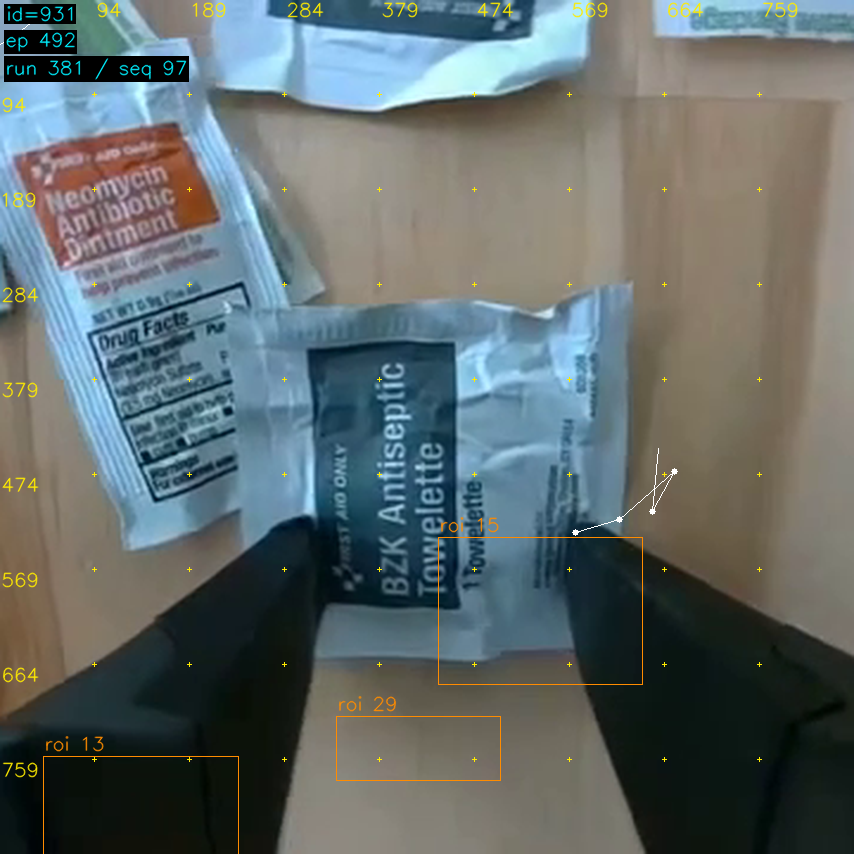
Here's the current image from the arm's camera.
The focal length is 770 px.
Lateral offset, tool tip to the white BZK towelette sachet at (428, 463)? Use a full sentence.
The arm's lateral step to align the jaws with the white BZK towelette sachet at (428, 463) is 0.3 cm to the left.

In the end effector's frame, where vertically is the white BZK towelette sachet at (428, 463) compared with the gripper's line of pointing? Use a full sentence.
In the gripper's own frame, the white BZK towelette sachet at (428, 463)'s up/down displacement from the approach line is 1.6 cm up.

